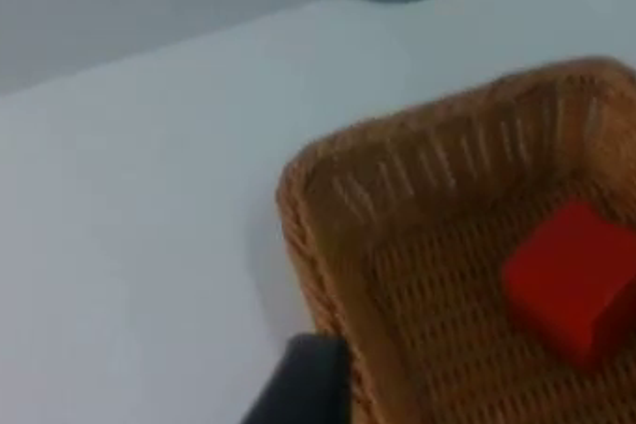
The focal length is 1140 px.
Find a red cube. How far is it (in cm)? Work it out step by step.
Pixel: (580, 281)
Endpoints: (529, 237), (635, 322)
Apparent size = √((635 - 529)² + (322 - 237)²) = 136 px
Physical size ≈ 6.2 cm
Distance = focal length · physical size / apparent size = 1140 · 6.2 / 136 = 52.0 cm
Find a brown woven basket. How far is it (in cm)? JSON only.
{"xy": [405, 210], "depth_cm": 58.2}
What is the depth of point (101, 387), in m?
0.552
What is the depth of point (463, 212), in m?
0.588
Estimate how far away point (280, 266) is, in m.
0.590
